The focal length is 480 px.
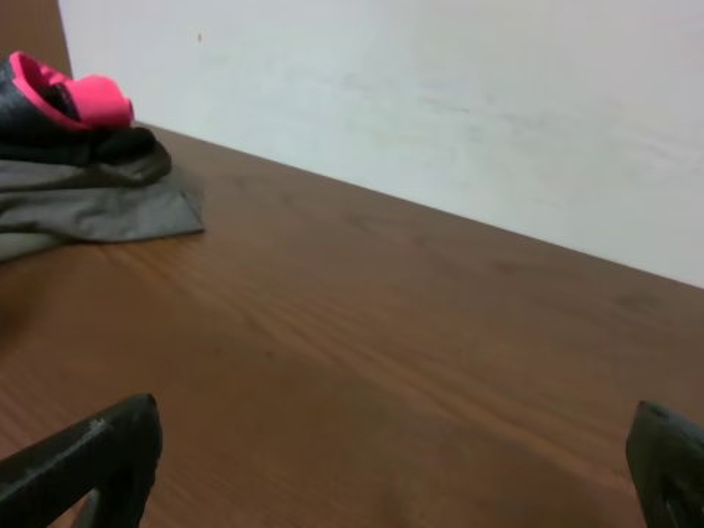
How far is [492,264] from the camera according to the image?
0.53 meters

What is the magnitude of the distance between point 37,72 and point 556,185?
0.60m

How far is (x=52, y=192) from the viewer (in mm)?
482

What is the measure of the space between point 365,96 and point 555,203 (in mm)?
290

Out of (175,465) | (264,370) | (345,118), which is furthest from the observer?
(345,118)

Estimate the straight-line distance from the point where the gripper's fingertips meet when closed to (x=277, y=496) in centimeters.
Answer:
20.7

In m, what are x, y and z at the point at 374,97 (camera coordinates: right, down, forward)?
(0.032, -0.226, 0.643)

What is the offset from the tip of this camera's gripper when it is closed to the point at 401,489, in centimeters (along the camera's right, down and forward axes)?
(2.1, 9.8, 18.4)

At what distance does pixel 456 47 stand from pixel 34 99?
0.44m

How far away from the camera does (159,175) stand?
1.847 ft

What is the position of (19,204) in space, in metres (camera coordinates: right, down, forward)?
(-0.307, -0.055, 0.467)

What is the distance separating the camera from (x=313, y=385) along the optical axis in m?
0.35

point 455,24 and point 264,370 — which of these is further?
point 455,24

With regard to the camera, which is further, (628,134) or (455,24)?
(455,24)

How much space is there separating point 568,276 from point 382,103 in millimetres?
332

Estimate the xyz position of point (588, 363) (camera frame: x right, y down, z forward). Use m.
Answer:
(0.201, 0.084, 0.386)

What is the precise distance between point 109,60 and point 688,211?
965 millimetres

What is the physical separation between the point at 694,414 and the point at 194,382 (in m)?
0.37

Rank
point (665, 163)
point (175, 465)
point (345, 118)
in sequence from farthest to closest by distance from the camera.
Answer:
1. point (345, 118)
2. point (665, 163)
3. point (175, 465)

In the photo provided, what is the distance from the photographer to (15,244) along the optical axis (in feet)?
1.53

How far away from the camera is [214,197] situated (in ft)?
2.09

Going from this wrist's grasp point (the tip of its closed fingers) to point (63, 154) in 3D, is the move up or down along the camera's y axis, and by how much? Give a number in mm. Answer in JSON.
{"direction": "up", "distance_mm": 141}

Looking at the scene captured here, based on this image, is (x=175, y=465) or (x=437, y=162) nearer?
(x=175, y=465)

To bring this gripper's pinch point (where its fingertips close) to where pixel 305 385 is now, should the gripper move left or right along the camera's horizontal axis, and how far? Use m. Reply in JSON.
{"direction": "left", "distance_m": 0.041}

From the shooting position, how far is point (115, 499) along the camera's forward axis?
0.286 ft

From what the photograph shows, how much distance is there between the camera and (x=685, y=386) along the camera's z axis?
36.7cm

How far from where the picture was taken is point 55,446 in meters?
0.07
